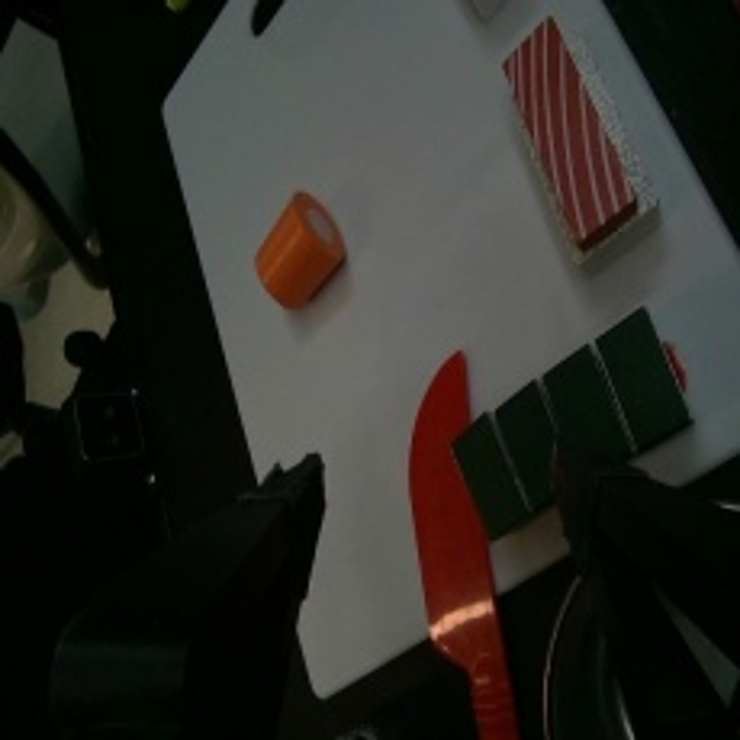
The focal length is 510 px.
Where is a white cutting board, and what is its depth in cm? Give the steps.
Position in the image: (397, 117)
Edges: (231, 374), (674, 137)
Size in pixels = sqrt((674 - 231)**2 + (374 - 137)**2) = 502 px
Physical size ~ 26.9 cm
Distance from the camera = focal length * physical size / size in pixels = 510 * 26.9 / 502 = 27.3 cm
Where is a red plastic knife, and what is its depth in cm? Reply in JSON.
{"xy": [458, 587], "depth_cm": 24.4}
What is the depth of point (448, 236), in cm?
25.7
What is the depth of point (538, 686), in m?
0.23
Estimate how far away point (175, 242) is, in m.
0.38
